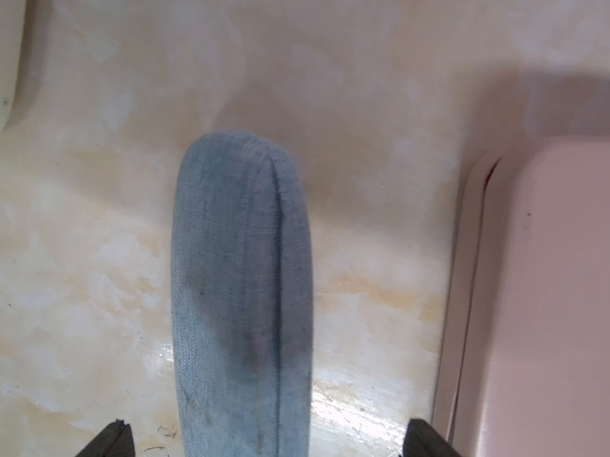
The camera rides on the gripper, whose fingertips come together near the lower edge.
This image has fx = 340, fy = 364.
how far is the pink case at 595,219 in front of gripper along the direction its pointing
~3.4 cm

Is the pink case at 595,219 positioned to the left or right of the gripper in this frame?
right

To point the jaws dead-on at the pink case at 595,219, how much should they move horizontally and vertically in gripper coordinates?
right: 10.2 cm; up: 5.0 cm

